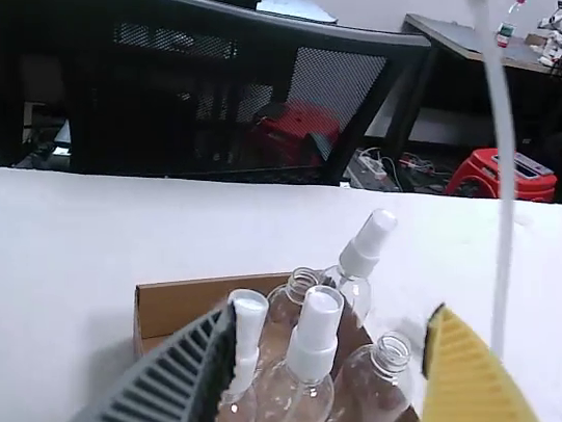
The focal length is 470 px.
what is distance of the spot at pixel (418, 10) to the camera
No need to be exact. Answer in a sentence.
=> The spot at pixel (418, 10) sits about 2337mm away.
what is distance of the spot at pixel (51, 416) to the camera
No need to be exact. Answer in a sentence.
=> The spot at pixel (51, 416) sits about 323mm away.
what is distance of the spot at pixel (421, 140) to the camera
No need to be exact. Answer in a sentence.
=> The spot at pixel (421, 140) sits about 2512mm away.
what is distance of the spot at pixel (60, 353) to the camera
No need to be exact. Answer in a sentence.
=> The spot at pixel (60, 353) sits about 360mm away.
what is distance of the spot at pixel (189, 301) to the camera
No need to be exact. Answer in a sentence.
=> The spot at pixel (189, 301) sits about 391mm away.
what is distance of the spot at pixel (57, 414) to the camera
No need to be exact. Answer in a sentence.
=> The spot at pixel (57, 414) sits about 326mm away.
